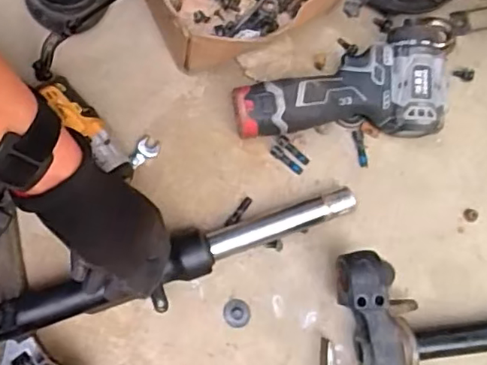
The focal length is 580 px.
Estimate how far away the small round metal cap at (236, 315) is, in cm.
54.9
